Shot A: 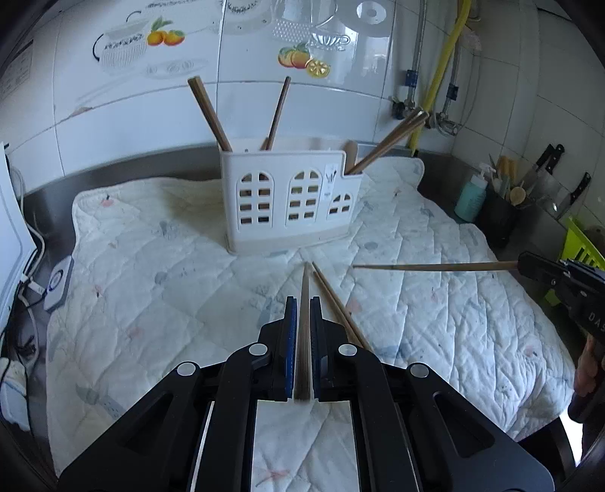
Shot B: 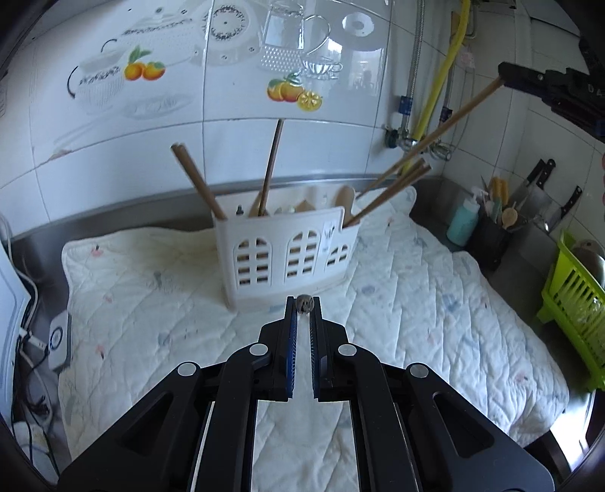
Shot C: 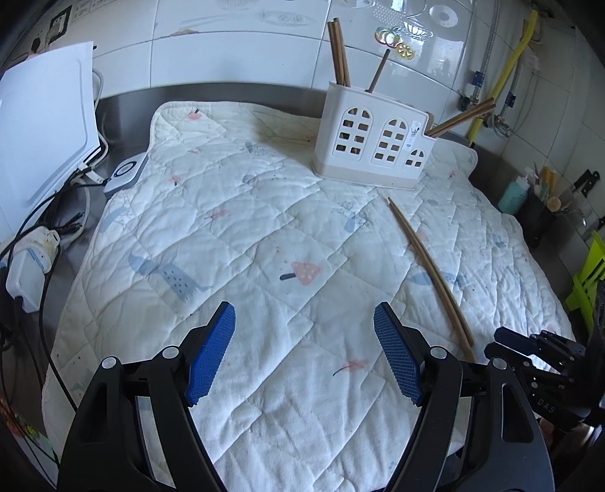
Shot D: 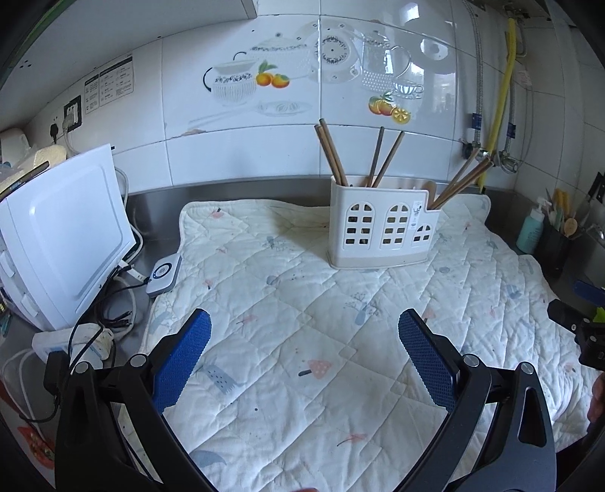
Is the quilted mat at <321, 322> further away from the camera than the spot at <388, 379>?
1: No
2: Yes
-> 2: Yes
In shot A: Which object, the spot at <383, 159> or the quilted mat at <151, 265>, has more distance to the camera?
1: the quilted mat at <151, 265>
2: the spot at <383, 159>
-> 2: the spot at <383, 159>
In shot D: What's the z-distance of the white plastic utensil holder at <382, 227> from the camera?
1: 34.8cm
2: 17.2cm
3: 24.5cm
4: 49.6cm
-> 1: 34.8cm
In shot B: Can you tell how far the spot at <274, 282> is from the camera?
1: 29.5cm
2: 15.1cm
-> 1: 29.5cm
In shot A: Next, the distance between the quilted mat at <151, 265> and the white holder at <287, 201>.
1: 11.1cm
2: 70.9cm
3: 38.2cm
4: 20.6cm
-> 4: 20.6cm
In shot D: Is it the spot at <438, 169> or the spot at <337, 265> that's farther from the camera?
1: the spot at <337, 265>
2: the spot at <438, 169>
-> 2: the spot at <438, 169>
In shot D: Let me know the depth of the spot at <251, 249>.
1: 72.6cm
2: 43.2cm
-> 2: 43.2cm
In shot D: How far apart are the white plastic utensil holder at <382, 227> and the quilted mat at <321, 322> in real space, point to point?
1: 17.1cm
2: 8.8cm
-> 1: 17.1cm
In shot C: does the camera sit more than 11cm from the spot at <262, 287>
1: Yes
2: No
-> 1: Yes
